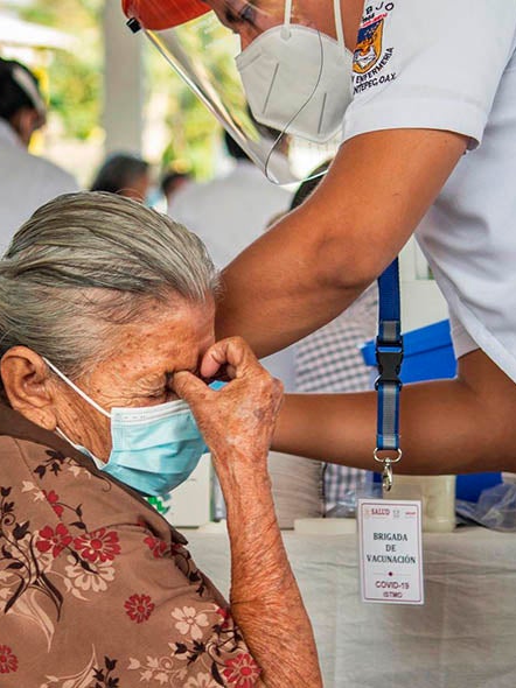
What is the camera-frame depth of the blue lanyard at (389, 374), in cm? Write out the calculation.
Opposite edges: (389, 264), (386, 490)
True span across the line of sight ≈ 33.0 cm
Span in the image = √((389 − 386)² + (490 − 264)²) = 226 px
Focal length ≈ 1250 px
Depth = focal length × true span / span in the image = 1250 × 33.0 / 226 = 182.5 cm
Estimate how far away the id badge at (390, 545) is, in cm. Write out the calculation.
Opposite edges: (389, 499), (391, 603)
True span across the line of sight ≈ 15.7 cm
Span in the image = √((391 − 389)² + (603 − 499)²) = 104 px
Depth = focal length × true span / span in the image = 1250 × 15.7 / 104 = 188.7 cm
